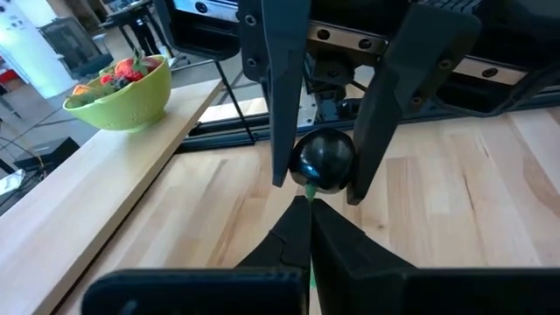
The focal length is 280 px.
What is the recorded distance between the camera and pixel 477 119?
0.428 m

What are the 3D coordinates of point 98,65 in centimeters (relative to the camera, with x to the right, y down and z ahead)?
(-260.7, -134.5, 397.6)

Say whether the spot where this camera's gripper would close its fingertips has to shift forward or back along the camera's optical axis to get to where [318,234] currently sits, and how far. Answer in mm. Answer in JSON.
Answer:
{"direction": "back", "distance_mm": 26}

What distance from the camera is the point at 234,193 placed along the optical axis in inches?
18.58

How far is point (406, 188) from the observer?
374 millimetres

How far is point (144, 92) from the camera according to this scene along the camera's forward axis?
36.5 centimetres

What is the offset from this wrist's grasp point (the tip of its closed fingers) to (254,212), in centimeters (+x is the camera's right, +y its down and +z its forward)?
(-5.2, 5.9, 31.7)

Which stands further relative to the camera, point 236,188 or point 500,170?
point 236,188

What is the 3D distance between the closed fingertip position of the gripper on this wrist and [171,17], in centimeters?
11.3

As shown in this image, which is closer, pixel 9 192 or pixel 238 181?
pixel 238 181

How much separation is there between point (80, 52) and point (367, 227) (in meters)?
4.903

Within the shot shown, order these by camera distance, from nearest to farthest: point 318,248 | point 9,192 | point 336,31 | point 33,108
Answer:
point 318,248, point 336,31, point 9,192, point 33,108

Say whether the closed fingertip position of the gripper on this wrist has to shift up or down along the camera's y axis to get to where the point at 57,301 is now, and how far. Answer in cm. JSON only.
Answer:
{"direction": "down", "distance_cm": 9.6}

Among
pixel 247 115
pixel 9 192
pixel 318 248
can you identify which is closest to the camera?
pixel 318 248

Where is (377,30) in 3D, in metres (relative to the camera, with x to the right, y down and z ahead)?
(0.042, -0.058, 0.126)

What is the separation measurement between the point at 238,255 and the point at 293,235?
0.327 m

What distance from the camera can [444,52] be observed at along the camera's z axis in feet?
0.363

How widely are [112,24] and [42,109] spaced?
1.635m

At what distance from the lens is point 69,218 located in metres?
0.297

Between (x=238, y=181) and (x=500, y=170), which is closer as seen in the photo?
(x=500, y=170)

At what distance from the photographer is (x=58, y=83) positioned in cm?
414.3

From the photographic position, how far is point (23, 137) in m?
3.716

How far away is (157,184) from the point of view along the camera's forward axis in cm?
56.7

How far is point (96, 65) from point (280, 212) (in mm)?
4639

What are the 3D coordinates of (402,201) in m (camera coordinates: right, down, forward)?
(0.153, 0.053, 0.361)

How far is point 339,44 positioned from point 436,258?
0.263 metres

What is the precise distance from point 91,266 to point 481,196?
564mm
